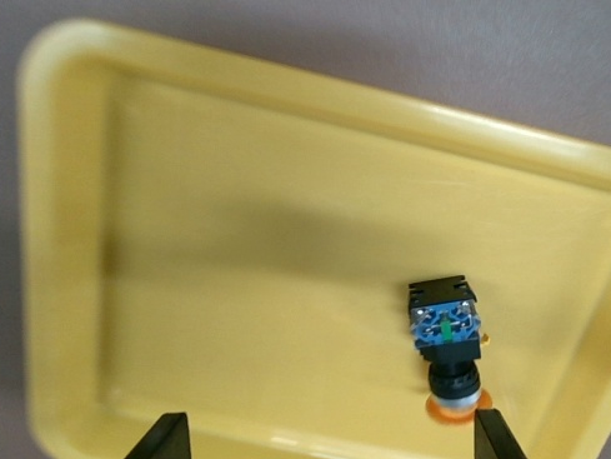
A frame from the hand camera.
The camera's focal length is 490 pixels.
The yellow tray @ [274, 153], compared to the yellow-capped button, appears on the left side in the image.
The vertical direction in the picture that takes the yellow-capped button to the yellow tray @ [274, 153] is up.
